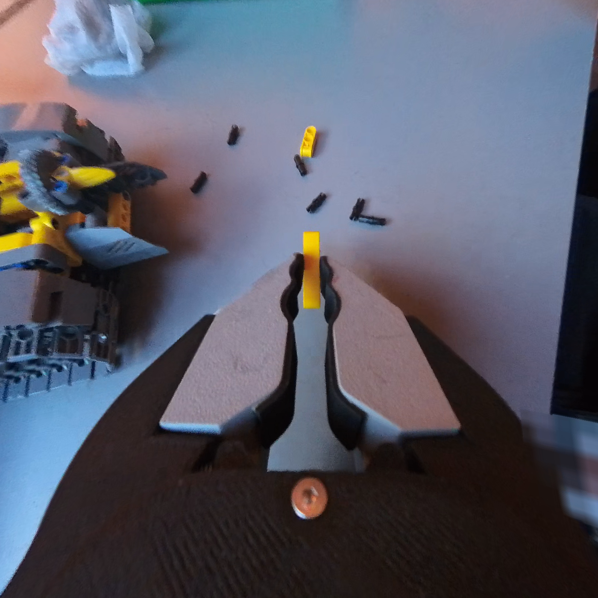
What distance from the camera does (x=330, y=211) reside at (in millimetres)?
196

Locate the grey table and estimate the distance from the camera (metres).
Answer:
[440,159], 0.199 metres

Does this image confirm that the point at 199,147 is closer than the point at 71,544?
No

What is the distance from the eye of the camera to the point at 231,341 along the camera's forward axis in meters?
0.09

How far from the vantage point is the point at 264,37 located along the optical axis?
0.28 meters

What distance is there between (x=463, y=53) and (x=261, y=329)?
11.51 inches

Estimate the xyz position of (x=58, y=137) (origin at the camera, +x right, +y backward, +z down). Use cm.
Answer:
(-12.9, -16.6, -8.7)

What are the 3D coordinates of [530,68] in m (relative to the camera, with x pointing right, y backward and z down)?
(0.179, -0.217, -0.179)

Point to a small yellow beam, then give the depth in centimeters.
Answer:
(308, 141), 21.2 centimeters

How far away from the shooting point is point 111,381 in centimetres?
17.4

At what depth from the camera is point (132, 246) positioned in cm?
15.5

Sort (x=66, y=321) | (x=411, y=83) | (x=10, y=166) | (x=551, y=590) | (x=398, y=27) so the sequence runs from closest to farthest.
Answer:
(x=551, y=590)
(x=66, y=321)
(x=10, y=166)
(x=411, y=83)
(x=398, y=27)

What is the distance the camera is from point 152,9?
0.32 m

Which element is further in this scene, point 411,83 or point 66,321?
point 411,83

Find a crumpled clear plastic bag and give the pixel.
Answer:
[96,23]

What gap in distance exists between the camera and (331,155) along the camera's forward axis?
213mm

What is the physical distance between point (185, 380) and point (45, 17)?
496mm

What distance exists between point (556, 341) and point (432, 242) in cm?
8.0

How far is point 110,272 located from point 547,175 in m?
0.27

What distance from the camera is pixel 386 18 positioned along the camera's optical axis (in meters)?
0.26
